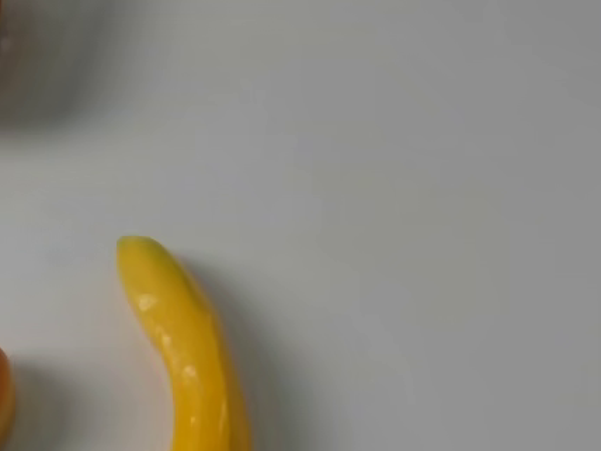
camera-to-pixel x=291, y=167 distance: 20.2 inches
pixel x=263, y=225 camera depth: 19.1 inches
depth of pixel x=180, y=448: 13.9 inches
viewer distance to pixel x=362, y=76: 22.3 inches
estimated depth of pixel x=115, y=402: 16.3 inches
